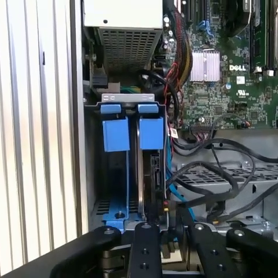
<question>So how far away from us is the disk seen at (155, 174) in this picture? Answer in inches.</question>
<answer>Approx. 7.9 inches.</answer>
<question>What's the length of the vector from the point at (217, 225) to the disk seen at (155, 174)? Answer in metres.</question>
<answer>Approx. 0.107 metres.</answer>
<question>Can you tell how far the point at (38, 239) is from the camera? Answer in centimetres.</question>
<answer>Approx. 33.9 centimetres.</answer>
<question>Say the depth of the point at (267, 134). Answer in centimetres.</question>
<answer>Approx. 36.3 centimetres.</answer>
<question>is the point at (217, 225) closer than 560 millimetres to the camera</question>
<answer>Yes.</answer>
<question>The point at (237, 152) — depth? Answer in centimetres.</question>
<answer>Approx. 35.6 centimetres.</answer>
